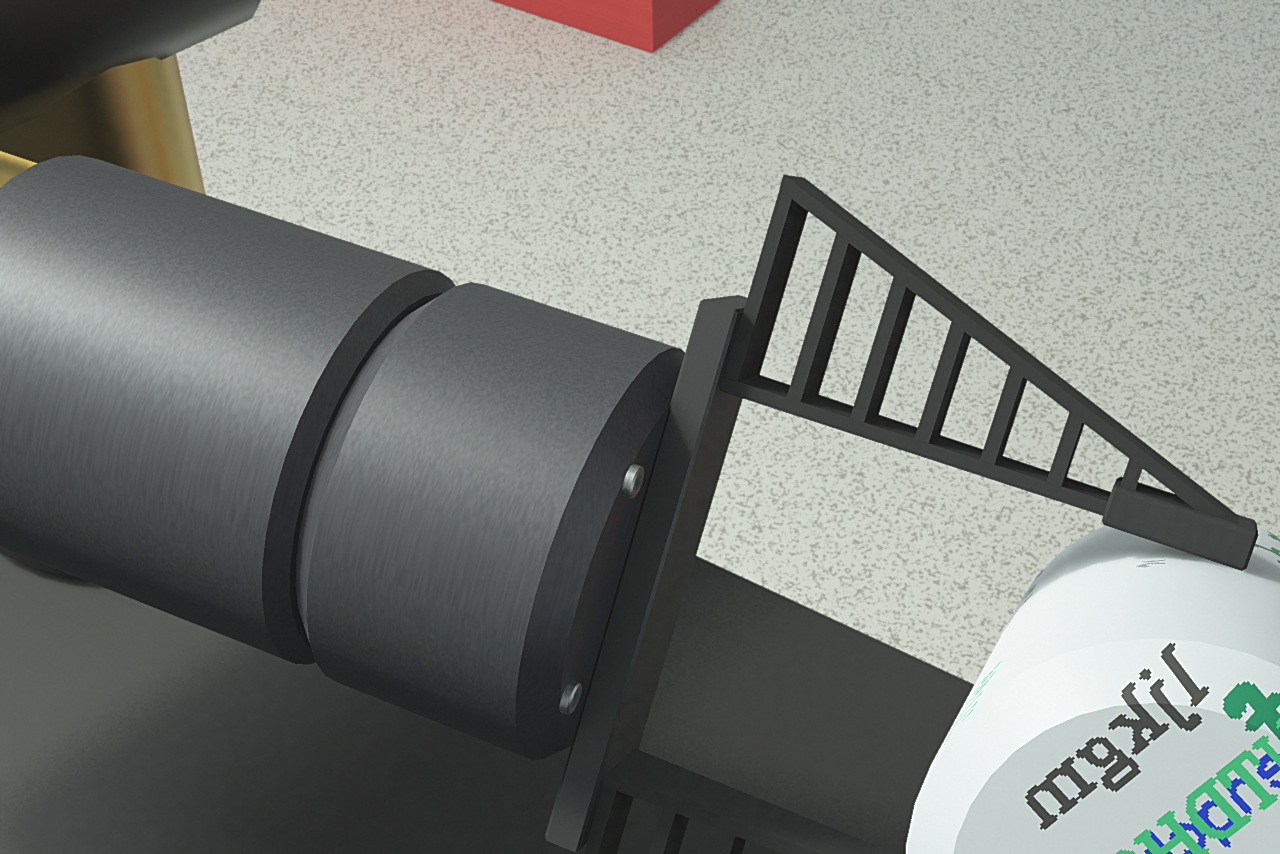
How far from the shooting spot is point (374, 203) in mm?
1767

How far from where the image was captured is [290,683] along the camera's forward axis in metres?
0.448

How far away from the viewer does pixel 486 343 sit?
27.4cm

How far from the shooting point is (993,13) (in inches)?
79.44

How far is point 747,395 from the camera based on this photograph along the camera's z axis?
27.4 cm

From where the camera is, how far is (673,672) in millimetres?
448

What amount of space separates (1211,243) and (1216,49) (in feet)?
1.175

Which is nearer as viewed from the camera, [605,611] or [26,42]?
[605,611]

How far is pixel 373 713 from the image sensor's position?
17.34 inches

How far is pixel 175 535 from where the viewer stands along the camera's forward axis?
277 millimetres

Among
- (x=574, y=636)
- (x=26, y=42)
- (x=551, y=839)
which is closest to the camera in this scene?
(x=574, y=636)

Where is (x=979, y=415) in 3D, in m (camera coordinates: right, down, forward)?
(0.280, -0.009, 1.518)

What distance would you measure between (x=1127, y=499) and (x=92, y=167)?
0.174 metres

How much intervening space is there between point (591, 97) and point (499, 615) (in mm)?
1684

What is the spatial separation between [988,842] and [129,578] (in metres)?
0.145

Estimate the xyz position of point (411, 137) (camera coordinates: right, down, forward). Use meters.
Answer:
(-0.230, -0.291, 1.853)

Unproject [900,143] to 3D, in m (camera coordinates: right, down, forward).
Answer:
(0.258, -0.281, 1.827)

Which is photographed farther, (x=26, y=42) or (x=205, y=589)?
(x=26, y=42)

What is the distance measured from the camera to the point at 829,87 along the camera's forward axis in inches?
75.16

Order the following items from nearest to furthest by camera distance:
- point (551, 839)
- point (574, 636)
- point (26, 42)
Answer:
point (574, 636) → point (551, 839) → point (26, 42)

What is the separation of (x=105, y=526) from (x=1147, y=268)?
4.896ft

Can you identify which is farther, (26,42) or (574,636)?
(26,42)

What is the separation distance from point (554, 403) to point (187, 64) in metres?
1.810
